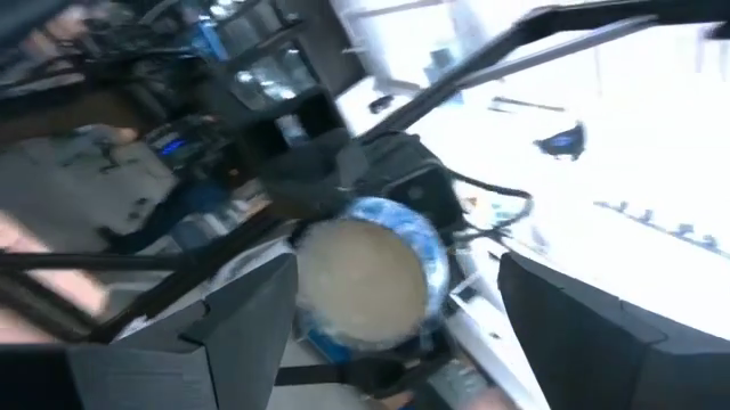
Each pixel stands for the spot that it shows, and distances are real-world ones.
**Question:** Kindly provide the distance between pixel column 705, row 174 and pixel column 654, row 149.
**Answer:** Around 0.6 feet, point to point.

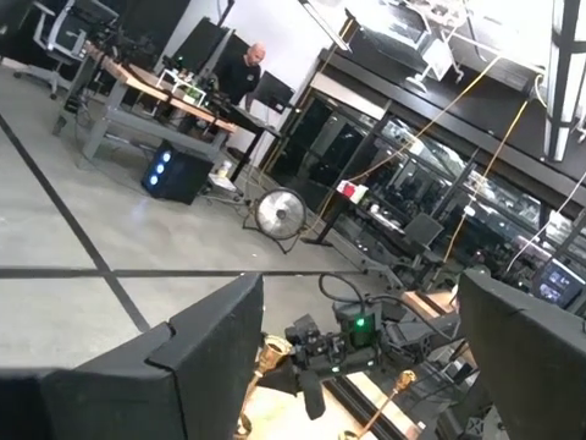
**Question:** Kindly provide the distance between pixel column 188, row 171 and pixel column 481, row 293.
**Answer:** Around 12.8 feet, point to point.

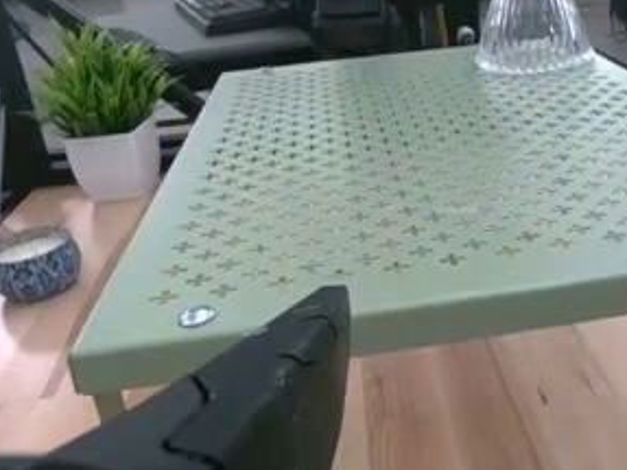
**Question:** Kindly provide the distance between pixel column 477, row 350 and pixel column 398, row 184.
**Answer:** Around 0.6 feet, point to point.

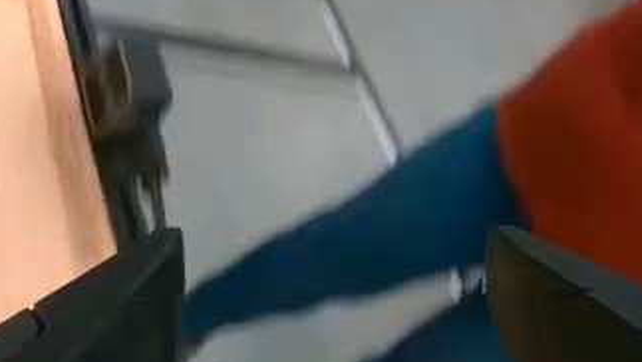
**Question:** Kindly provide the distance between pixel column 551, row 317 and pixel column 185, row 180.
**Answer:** Around 4.4 feet, point to point.

